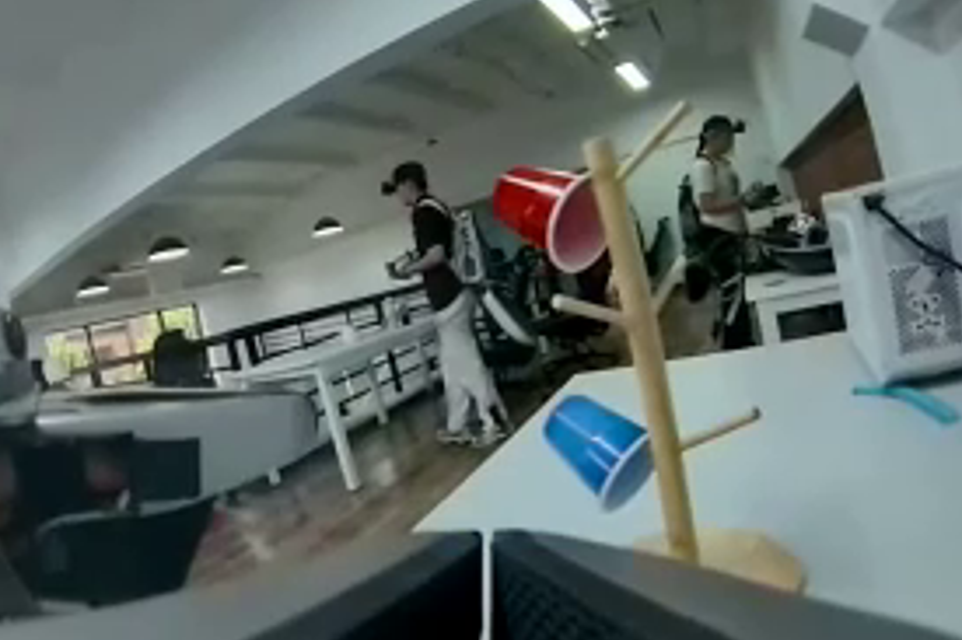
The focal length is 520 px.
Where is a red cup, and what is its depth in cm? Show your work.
Pixel: (547, 204)
Endpoints: (549, 169), (549, 260)
Size in pixels = 260 - 169 = 91 px
Real size ≈ 6.5 cm
Distance from the camera = focal length · real size / size in pixels = 520 · 6.5 / 91 = 37.1 cm
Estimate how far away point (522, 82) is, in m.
5.169
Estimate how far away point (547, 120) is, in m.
5.314
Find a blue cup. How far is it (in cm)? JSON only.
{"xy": [592, 442], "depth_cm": 36.4}
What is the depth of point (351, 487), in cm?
274.5
